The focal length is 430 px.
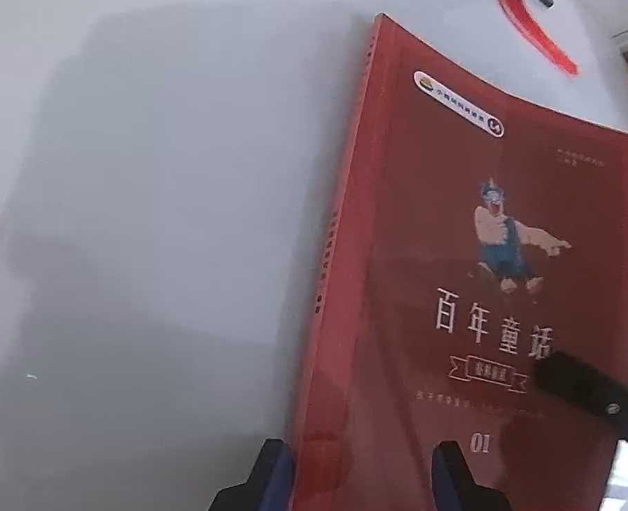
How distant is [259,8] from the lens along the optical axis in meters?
0.155

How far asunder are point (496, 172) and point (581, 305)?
7.5cm

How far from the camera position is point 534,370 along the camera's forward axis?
0.164 meters

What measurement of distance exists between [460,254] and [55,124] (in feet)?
0.505

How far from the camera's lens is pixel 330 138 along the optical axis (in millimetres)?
155

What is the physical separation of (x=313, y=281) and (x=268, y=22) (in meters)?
0.107

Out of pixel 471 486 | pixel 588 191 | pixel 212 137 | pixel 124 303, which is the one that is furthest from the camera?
pixel 588 191

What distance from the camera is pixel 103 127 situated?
0.118 metres

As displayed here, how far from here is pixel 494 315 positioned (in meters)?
0.165

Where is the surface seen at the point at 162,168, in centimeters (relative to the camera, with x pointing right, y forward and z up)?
(-4.6, 12.4, 2.8)

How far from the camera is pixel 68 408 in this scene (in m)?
0.096

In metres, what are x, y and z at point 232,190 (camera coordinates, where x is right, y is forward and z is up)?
(-0.026, 0.133, 0.021)

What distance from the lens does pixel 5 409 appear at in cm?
8.7

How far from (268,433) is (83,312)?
0.065m

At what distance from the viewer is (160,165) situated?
12.4cm

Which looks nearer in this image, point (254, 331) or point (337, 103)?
point (254, 331)

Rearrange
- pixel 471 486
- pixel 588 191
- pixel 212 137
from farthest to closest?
1. pixel 588 191
2. pixel 212 137
3. pixel 471 486

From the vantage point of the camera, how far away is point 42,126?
0.108 metres

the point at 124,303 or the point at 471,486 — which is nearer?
the point at 471,486

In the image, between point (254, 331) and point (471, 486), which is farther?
point (254, 331)

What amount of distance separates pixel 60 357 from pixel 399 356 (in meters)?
0.109

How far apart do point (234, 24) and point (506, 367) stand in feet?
0.581

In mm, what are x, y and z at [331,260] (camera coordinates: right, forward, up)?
(6, 141, -2)
